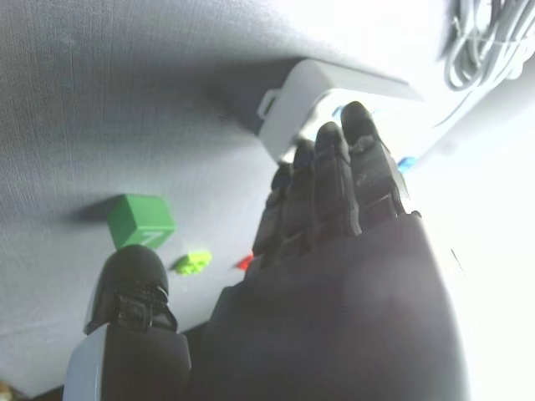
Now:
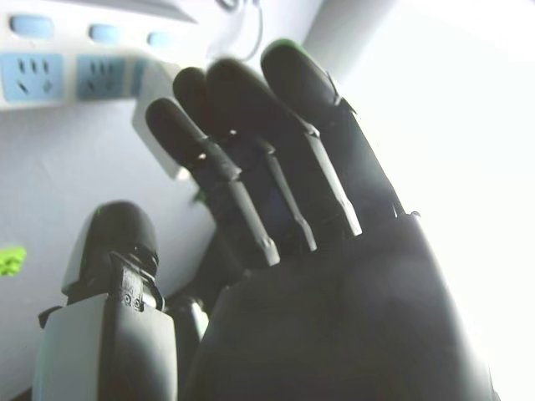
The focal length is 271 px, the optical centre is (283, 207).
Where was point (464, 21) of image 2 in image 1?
out of view
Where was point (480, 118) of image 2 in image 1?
out of view
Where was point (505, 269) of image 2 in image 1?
out of view
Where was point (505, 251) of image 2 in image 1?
out of view
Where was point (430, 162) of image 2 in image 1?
out of view
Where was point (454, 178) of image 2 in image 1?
out of view
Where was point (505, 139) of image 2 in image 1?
out of view
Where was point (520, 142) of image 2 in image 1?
out of view
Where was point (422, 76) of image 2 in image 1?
out of view
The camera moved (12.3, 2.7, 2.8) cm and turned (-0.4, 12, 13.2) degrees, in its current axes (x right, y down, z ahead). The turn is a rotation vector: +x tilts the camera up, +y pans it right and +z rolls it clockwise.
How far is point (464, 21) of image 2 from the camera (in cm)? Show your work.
Match in image 1: out of view, so can't triangulate
Depth ≈ 36.8 cm
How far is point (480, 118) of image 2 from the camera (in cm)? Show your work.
Match in image 1: out of view, so can't triangulate
Depth ≈ 41.2 cm
